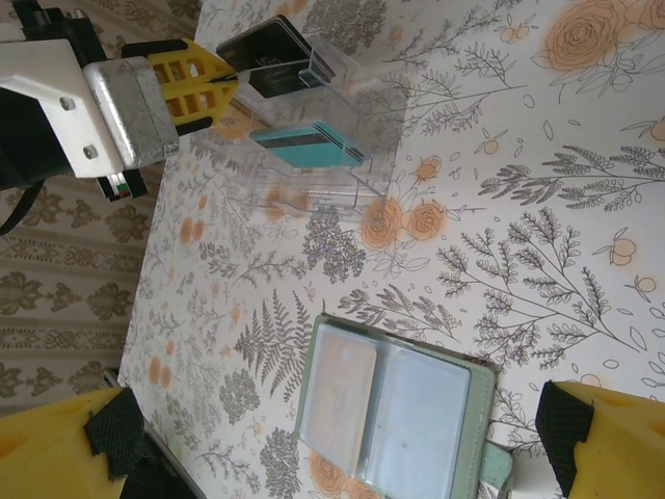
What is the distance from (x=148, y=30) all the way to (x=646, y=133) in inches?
30.38

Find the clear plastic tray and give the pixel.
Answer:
[343, 115]

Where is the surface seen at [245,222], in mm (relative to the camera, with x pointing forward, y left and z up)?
(464, 103, 30)

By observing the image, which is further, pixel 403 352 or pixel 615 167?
pixel 403 352

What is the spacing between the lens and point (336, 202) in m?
0.359

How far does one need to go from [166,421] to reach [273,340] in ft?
0.811

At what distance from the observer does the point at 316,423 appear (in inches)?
12.27

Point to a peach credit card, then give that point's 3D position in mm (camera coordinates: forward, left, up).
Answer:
(345, 399), at (294, -7, -109)

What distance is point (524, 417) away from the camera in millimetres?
220

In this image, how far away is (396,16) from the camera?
34.5cm

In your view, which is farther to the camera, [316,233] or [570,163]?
[316,233]

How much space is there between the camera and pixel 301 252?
1.251ft

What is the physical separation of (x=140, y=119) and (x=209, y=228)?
1.226ft

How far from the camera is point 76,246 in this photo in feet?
2.198

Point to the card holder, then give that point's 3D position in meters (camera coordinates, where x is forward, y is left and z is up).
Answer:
(480,417), at (0.233, -0.084, -0.097)

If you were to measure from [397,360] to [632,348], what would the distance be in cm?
13.3

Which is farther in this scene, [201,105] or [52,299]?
[52,299]

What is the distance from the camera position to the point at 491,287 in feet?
0.804

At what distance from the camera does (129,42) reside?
687 mm

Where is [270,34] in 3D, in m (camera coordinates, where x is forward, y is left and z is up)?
(0.257, 0.041, 0.137)
